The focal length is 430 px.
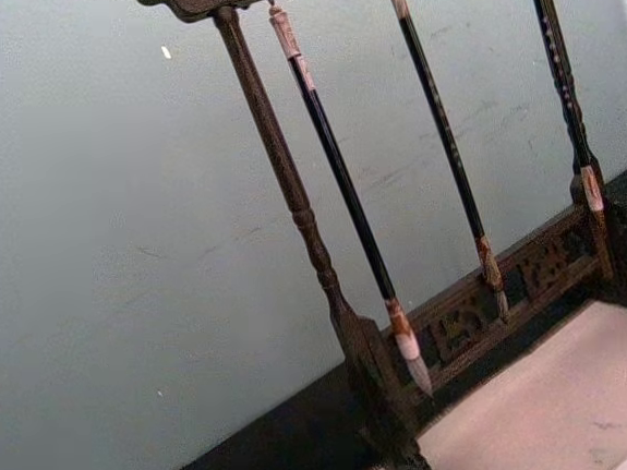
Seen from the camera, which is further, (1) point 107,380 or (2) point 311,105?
(1) point 107,380

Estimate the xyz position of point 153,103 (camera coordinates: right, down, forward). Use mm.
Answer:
(-139, -115, 365)

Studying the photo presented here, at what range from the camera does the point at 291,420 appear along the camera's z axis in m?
0.369

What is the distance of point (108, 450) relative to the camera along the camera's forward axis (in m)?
0.396

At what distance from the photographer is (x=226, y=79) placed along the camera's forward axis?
38.4 cm

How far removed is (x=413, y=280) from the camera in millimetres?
486

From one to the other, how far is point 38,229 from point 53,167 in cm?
5.3

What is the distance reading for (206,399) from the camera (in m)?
0.422

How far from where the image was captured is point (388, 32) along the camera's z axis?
434 mm

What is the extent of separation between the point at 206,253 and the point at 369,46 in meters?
0.262

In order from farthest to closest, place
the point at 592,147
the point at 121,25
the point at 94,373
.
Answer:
1. the point at 592,147
2. the point at 94,373
3. the point at 121,25

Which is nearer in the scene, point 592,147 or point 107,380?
point 107,380

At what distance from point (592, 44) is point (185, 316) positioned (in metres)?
0.582

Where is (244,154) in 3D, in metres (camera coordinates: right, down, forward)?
(-0.065, -0.076, 0.401)

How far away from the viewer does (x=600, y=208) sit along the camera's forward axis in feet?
0.995

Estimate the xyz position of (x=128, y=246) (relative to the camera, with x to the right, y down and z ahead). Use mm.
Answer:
(-165, 11, 377)

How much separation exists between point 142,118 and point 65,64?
0.070 m

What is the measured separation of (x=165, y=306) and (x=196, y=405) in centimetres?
10.4

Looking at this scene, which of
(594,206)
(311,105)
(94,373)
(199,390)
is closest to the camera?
(311,105)

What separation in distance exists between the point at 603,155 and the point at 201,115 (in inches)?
20.35

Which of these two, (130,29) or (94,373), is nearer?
(130,29)

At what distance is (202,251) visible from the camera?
0.401 m

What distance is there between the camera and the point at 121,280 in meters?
0.379
